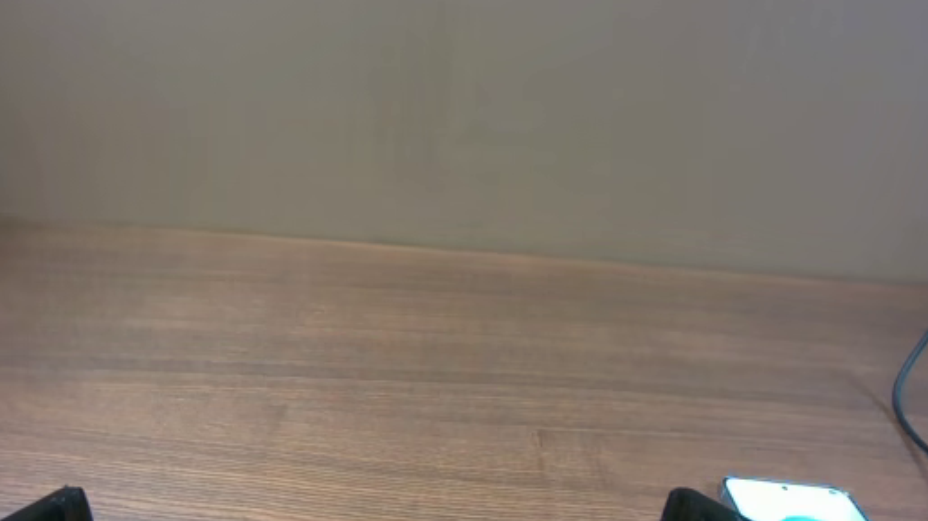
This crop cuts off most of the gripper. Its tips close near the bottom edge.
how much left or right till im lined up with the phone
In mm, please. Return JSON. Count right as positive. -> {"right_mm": 236}
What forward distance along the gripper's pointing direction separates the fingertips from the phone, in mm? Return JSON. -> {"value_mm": 166}
